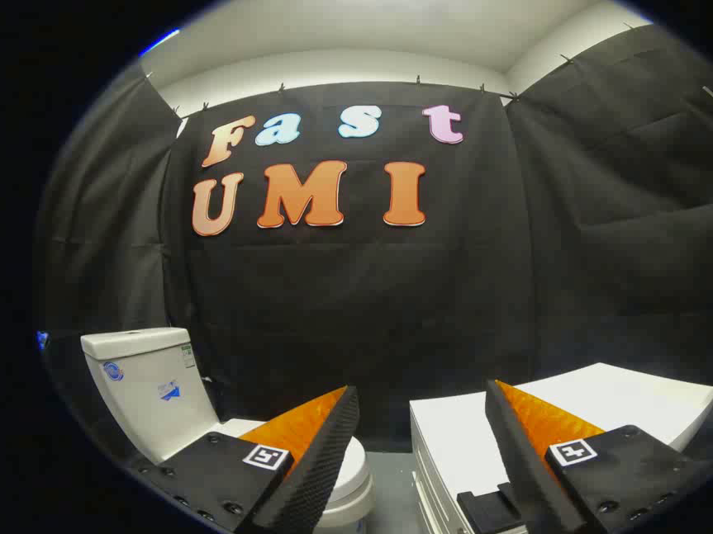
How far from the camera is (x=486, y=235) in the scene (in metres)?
1.087

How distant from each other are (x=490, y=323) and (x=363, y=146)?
3.771ft

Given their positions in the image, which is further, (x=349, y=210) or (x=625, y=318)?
(x=349, y=210)

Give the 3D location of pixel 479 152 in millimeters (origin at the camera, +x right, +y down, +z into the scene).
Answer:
(579, -678, 1117)

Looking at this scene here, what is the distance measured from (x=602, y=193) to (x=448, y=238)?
71.8 cm

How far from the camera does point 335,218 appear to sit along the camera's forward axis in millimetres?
1184

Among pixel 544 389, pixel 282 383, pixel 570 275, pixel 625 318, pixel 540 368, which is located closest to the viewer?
pixel 544 389

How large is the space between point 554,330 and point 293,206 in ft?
4.482

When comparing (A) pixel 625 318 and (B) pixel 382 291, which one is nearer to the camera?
(A) pixel 625 318

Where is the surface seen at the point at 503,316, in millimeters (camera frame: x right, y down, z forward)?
(655, 261, 1053)

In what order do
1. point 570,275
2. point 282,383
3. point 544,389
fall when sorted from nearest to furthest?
point 544,389
point 570,275
point 282,383

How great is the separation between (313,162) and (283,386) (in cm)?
128.2

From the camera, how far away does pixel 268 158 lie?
49.40 inches

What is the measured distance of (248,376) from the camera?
1.243 m

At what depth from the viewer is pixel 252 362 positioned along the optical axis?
4.055ft

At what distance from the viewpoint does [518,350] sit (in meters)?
1.029

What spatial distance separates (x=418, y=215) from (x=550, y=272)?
67.2 centimetres

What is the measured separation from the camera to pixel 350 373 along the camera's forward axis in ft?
3.781

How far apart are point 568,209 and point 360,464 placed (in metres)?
1.298

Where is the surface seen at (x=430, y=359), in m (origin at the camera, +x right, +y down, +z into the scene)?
(0.314, 0.481, 1.101)

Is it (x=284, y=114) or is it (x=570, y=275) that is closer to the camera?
(x=570, y=275)

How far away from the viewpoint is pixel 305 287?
1192mm

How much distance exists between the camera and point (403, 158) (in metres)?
1.164
